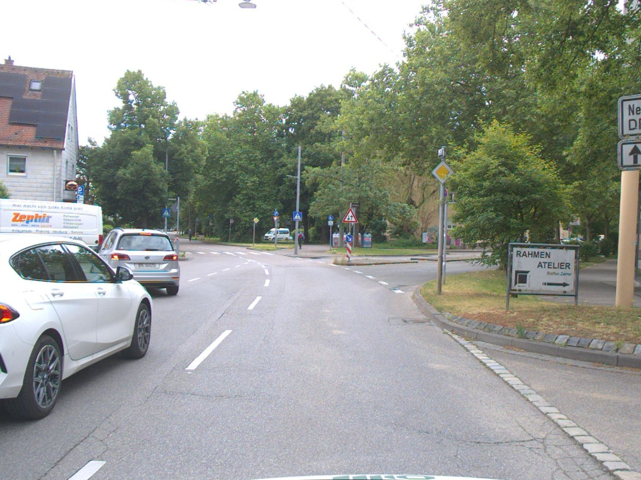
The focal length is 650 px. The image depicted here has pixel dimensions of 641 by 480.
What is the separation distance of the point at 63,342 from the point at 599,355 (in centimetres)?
596

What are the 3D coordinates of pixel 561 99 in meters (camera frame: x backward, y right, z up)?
(-12.09, 4.59, 2.55)

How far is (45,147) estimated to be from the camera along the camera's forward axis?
4321 centimetres

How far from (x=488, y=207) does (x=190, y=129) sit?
129 ft

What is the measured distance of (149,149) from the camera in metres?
47.4

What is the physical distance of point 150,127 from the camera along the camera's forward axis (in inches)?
1960

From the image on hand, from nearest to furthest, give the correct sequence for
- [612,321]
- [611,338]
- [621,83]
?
[611,338] < [612,321] < [621,83]

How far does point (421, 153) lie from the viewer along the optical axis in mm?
29428

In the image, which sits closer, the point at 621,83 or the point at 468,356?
the point at 468,356

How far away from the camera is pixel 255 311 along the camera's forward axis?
522 inches

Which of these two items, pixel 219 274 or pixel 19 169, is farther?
pixel 19 169

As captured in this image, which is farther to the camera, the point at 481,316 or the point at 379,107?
the point at 379,107

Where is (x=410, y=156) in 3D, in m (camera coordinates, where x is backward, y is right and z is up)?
(-26.52, 3.72, 3.30)

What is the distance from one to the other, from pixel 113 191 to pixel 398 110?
3071 cm

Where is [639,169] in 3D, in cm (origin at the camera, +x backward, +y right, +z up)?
(-942, 474, 101)

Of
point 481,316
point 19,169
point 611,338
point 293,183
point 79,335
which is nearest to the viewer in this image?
point 79,335

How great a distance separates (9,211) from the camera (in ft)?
91.5

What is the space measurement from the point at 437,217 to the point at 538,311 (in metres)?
65.1

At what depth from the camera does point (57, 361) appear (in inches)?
224

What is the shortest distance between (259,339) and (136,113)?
4656 cm

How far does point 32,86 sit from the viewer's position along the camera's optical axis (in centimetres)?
4554

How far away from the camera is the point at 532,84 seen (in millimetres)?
11978

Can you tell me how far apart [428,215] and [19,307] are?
71990 mm
